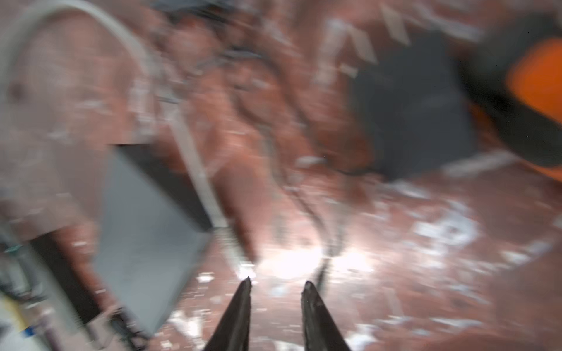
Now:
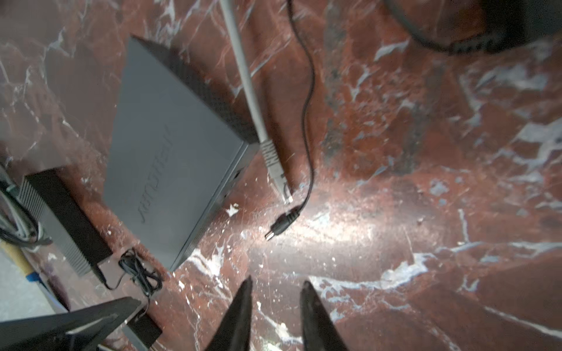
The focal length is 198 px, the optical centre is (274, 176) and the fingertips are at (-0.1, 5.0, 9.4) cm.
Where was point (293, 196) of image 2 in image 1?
[252, 269]
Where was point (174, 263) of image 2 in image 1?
[156, 323]
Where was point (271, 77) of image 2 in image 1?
[225, 173]
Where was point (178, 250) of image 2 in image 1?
[158, 311]
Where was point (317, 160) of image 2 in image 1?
[268, 240]
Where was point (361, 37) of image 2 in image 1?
[289, 150]
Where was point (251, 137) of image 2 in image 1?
[209, 224]
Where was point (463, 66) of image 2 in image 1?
[366, 178]
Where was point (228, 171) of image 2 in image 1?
[191, 254]
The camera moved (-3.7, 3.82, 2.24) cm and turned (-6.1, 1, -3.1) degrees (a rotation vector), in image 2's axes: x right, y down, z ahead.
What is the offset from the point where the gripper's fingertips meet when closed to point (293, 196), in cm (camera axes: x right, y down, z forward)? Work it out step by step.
In image 1: (252, 269)
Lens distortion: small
Without the rotation = (252, 269) rotated by (6.1, -1, 3.1) degrees = (245, 243)
Parallax in x = 245 - 293 = -48 px
Pixels from centre = 245 - 274 = -29 px
Depth = (focal length × move right - pixels from centre × move ahead) / parallax = (198 × (-3.7) - (-29) × 2.24) / (-48) = (-732.6 - (-64.96)) / (-48) = -667.64 / (-48) = 13.9 cm
Right of the camera = (x - centre x) × depth / focal length = (293 - 274) × 13.9 / 198 = 1.3 cm
Down from the camera = (y - centre y) × depth / focal length = (196 - 176) × 13.9 / 198 = 1.4 cm
From the fingertips = (right, down, depth) - fingertips = (1.3, 1.4, 13.9) - (-0.1, 5.0, 9.4) = (1.4, -3.6, 4.5) cm
Between the fingers? no
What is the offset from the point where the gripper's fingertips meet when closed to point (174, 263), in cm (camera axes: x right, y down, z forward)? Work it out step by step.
In image 1: (156, 323)
Lens distortion: small, but non-square pixels can throw off triangulation
Estimated depth ≈ 18.8 cm
Right of the camera ≈ -9.4 cm
Down from the camera ≈ 7.7 cm
From the fingertips = (right, down, depth) - fingertips = (-9.4, 7.7, 18.8) - (-0.1, 5.0, 9.4) = (-9.3, 2.7, 9.4) cm
Between the fingers? no
